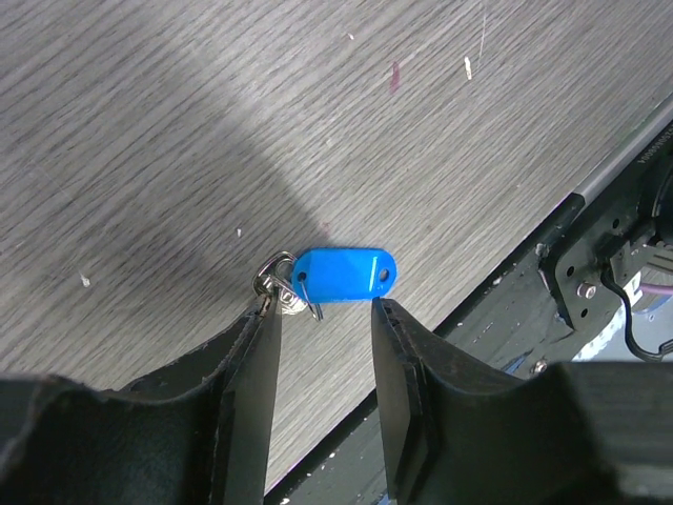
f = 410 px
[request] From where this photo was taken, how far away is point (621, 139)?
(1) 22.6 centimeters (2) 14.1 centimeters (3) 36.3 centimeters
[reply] (1) 22.6 centimeters
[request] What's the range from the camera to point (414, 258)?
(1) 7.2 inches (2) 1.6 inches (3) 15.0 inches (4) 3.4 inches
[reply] (1) 7.2 inches
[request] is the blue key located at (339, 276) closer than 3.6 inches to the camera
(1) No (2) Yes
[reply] (1) No
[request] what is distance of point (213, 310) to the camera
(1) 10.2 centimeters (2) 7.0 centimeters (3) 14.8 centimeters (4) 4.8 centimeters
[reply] (3) 14.8 centimeters
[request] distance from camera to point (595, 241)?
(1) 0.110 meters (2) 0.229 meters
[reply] (2) 0.229 meters
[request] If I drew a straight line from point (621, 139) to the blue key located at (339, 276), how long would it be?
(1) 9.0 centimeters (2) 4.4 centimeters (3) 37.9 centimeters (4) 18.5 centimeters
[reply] (4) 18.5 centimeters
